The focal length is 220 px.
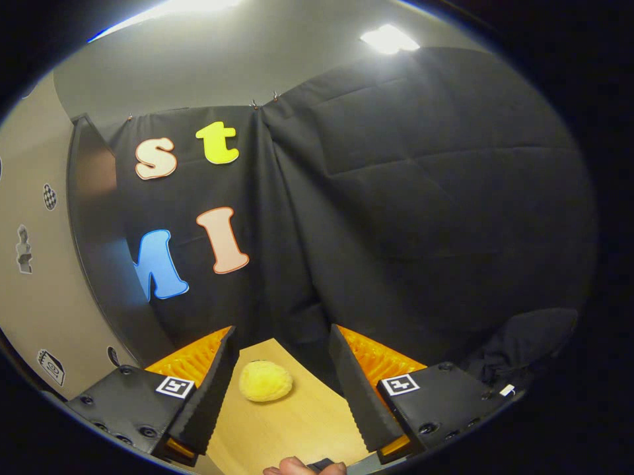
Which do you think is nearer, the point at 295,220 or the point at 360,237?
the point at 360,237

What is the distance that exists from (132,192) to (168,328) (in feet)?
2.06

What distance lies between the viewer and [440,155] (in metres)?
0.56

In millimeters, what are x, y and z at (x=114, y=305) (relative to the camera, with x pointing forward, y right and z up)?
(231, -362, -144)

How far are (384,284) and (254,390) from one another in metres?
0.58

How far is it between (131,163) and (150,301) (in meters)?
0.64

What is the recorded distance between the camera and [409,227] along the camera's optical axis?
652mm

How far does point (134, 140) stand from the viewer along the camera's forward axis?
1.799ft

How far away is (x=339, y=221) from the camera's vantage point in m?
0.79

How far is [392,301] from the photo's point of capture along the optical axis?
69.7 cm

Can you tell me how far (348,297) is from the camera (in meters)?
0.79

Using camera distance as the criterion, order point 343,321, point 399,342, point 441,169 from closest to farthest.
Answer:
point 441,169
point 399,342
point 343,321

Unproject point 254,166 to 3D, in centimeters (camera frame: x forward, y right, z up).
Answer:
(93.9, -29.1, 39.5)

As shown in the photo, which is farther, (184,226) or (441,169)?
(184,226)

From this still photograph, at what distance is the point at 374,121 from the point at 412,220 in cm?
42.8

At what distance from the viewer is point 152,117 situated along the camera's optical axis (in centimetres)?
59.9

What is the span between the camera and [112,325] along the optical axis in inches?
7.81

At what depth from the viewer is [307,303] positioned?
93.1cm

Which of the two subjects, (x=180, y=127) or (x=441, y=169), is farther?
(x=180, y=127)

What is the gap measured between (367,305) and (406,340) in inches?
9.08

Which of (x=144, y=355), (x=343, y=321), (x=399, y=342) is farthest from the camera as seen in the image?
(x=343, y=321)

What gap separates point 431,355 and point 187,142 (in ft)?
4.77

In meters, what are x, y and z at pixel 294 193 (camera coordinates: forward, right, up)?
(0.873, -0.090, 0.211)
